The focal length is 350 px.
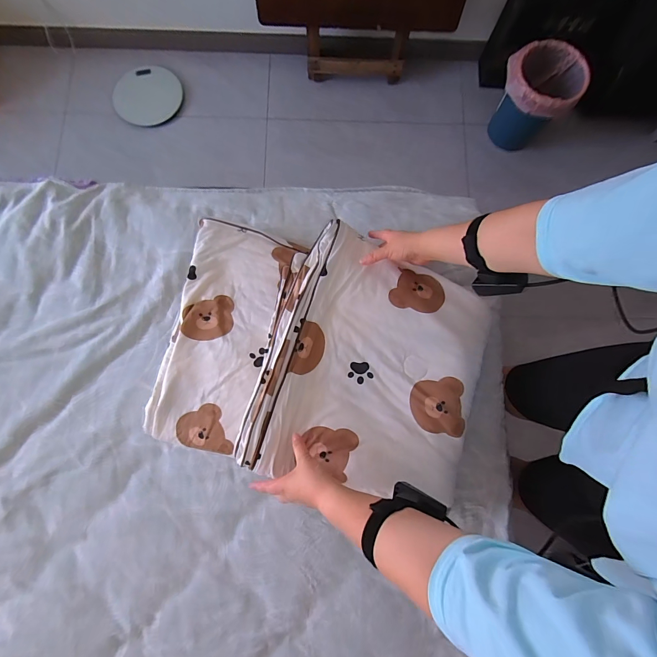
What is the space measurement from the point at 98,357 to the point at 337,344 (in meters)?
0.509

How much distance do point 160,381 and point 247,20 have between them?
1477 mm

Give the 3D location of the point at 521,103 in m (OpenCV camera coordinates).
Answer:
(0.670, -0.782, 1.201)

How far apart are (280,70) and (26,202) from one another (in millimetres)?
1225

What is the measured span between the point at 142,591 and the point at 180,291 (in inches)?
23.16

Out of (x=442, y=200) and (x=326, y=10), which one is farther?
(x=326, y=10)

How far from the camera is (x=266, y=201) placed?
2.666 feet

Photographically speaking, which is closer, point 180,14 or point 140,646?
point 140,646

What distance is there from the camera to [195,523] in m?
0.683

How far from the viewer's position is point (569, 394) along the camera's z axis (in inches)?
26.25

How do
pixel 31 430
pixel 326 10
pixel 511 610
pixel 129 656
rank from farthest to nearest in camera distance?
pixel 326 10, pixel 31 430, pixel 129 656, pixel 511 610

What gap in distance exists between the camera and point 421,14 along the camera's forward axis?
1352 mm

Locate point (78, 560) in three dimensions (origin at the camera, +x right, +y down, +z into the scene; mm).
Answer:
(-483, 448, 668)

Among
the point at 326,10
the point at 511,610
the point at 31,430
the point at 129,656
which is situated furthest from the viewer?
the point at 326,10

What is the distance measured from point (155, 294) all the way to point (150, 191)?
270mm

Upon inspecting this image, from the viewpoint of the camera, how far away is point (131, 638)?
643 mm

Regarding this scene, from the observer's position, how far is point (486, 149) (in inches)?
58.57

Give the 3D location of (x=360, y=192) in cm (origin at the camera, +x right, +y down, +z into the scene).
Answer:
(7.8, -32.8, 83.4)

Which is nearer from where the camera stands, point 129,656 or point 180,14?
point 129,656

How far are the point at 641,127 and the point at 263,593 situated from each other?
2004 millimetres

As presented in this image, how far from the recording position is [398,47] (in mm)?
1507

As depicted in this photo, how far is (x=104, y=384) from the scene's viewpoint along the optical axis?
0.722m

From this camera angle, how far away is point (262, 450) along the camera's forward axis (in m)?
0.588
